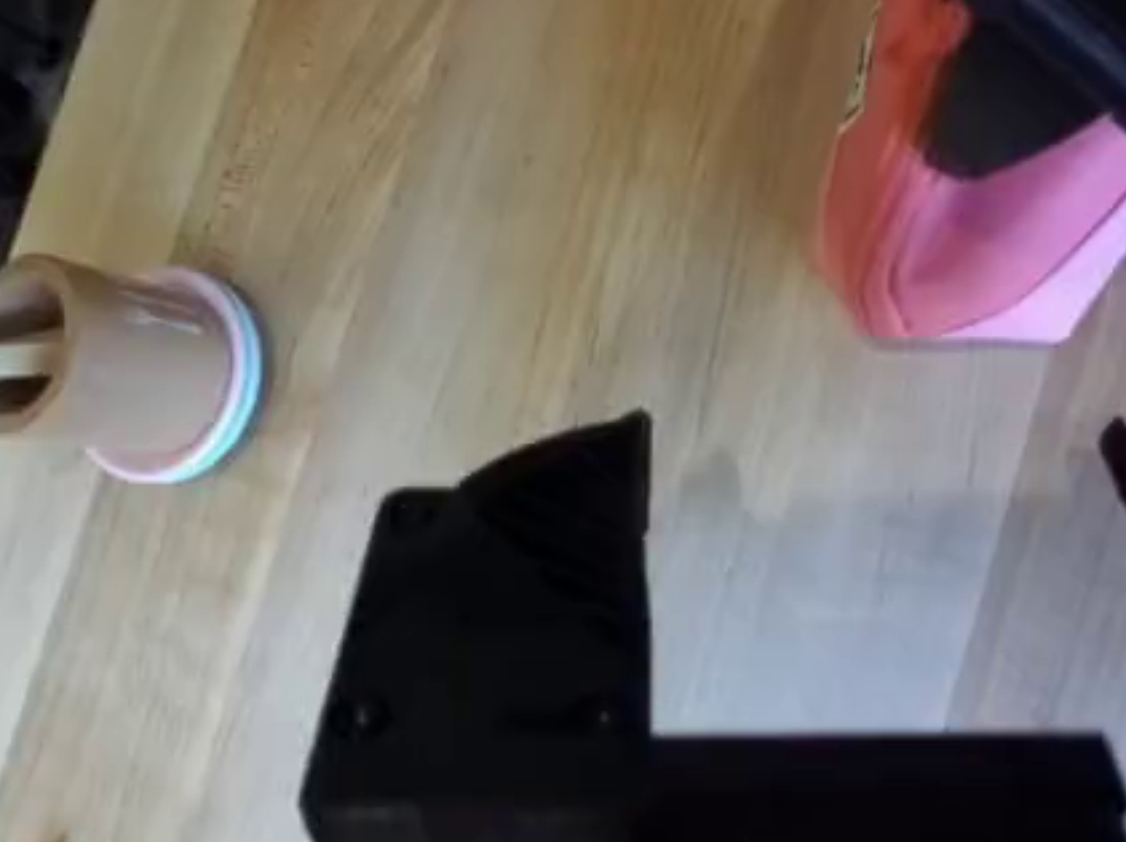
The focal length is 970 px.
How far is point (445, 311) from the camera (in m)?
0.336
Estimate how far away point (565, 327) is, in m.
0.320
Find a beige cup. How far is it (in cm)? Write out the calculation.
Position in the image: (132, 391)
Edges: (82, 444), (109, 275)
Span in the image = √((109 − 82)² + (444 − 275)²) = 171 px
Physical span ≈ 5.5 cm
Depth = focal length × physical span ÷ span in the image = 970 × 5.5 ÷ 171 = 31.2 cm
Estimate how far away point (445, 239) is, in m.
0.341
